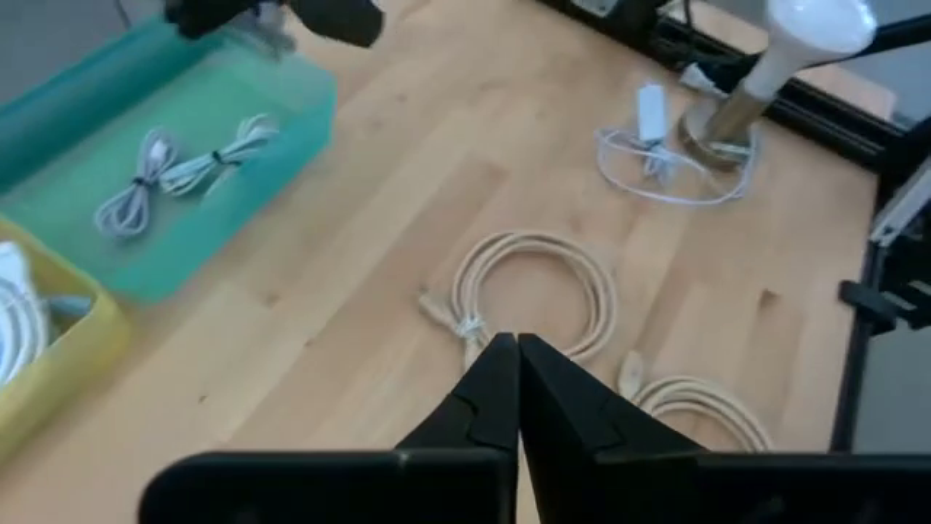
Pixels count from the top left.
Prompt: In the image from the wrist camera, what shift lines the gripper up on the yellow bin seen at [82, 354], in cm?
Response: left: 27.7; down: 11.1

